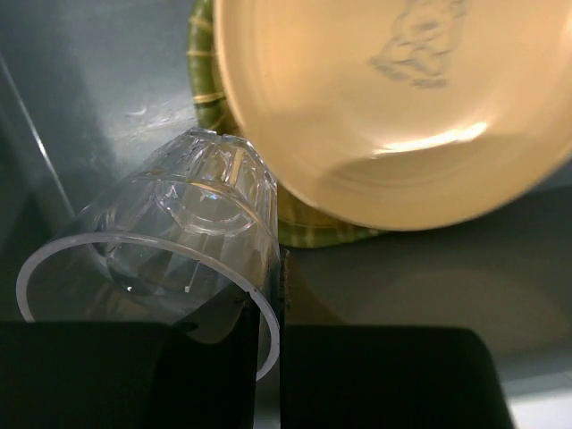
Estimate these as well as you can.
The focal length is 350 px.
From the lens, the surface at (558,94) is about 18 cm away.
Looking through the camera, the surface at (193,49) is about 18 cm away.
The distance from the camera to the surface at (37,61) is 21 cm.
